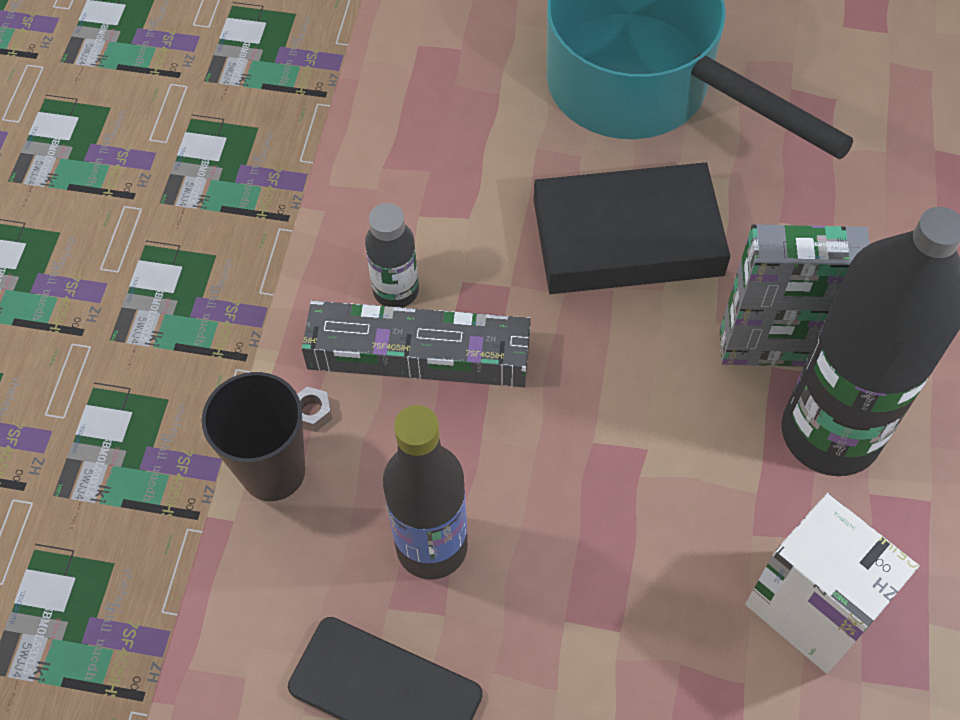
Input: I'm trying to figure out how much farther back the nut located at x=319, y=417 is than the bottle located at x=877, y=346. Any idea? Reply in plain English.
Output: The camera's distance to the nut located at x=319, y=417 is greater than its distance to the bottle located at x=877, y=346 by 0.200 meters.
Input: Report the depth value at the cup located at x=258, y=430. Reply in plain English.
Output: The cup located at x=258, y=430 is at a depth of 1.077 meters.
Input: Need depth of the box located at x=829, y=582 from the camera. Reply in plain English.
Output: The box located at x=829, y=582 is at a depth of 0.907 meters.
